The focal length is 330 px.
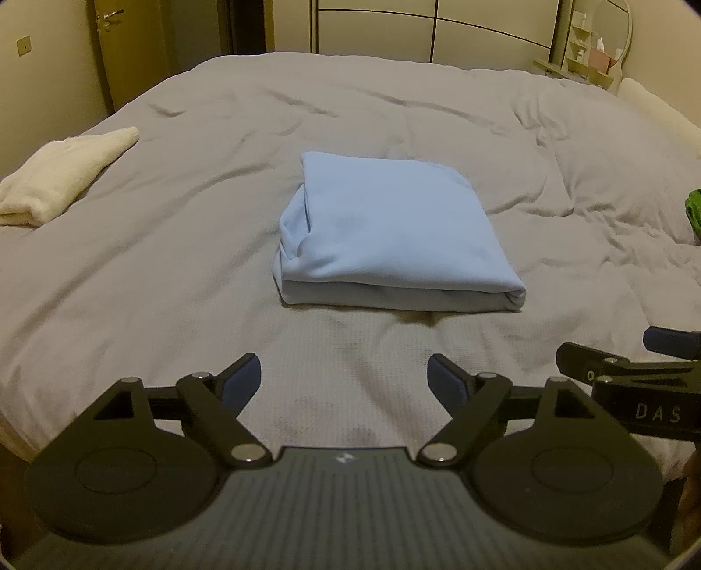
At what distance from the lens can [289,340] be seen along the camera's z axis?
26.5cm

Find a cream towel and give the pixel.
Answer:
(61,176)

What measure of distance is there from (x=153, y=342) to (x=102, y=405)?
22.0cm

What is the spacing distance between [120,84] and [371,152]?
6.148ft

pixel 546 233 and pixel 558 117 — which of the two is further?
pixel 558 117

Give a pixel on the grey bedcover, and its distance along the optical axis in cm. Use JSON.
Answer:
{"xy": [175, 272], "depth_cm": 31.5}

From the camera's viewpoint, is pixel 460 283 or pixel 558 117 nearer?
pixel 460 283

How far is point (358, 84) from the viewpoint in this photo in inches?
30.13

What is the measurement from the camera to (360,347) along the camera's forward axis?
26.0 centimetres

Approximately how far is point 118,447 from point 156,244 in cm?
35.4

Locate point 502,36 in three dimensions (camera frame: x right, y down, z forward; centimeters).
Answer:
(108.5, -171.3, 158.6)

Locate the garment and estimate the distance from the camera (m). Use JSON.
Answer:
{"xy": [394, 233], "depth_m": 0.300}

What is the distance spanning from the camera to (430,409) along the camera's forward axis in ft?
0.748

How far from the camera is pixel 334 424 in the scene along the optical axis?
0.719ft

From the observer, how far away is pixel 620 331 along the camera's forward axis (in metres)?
0.262

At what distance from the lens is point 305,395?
0.233m

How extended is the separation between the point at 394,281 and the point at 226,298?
157 millimetres

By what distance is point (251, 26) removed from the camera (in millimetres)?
2188

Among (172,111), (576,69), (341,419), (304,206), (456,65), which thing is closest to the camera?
(341,419)

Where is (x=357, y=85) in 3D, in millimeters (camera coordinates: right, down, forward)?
(26, -532, 765)
